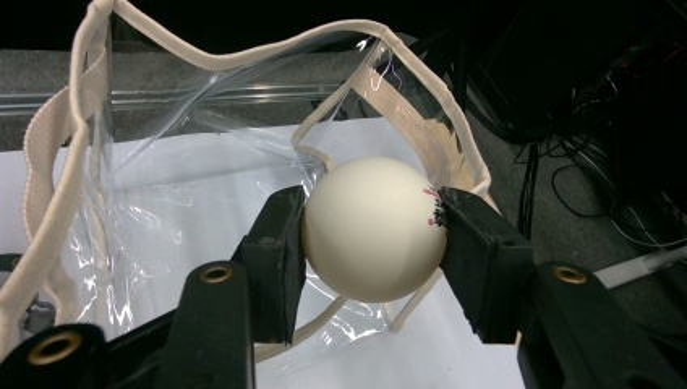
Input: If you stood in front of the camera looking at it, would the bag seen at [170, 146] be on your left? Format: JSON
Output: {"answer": "no"}
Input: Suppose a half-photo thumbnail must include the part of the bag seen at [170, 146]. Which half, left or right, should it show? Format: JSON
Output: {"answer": "left"}
